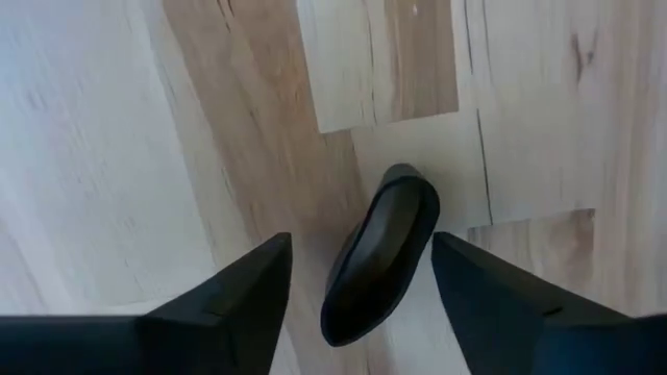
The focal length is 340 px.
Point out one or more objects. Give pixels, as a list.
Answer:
- black rubber band (380, 255)

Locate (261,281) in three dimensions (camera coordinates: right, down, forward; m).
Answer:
(-0.016, 0.020, 0.073)

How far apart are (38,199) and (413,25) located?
0.13 meters

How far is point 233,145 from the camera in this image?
4.22 inches

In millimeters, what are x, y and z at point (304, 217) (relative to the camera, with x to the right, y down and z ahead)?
(-10, 9, 114)

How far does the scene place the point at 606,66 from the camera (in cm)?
10.2

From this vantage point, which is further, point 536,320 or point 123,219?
point 123,219

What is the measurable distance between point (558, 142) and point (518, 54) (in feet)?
0.10

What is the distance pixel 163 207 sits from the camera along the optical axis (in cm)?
11.2

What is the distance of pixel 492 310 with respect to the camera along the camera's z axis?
7.3 cm

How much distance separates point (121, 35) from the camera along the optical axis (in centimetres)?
9.8

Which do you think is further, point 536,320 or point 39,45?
point 39,45

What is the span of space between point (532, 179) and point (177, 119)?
4.57 inches

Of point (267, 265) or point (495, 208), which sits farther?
point (495, 208)

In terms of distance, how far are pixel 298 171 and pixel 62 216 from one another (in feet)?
0.27

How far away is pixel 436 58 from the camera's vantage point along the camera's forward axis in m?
0.10

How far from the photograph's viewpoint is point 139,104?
103mm

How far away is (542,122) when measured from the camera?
0.11 m
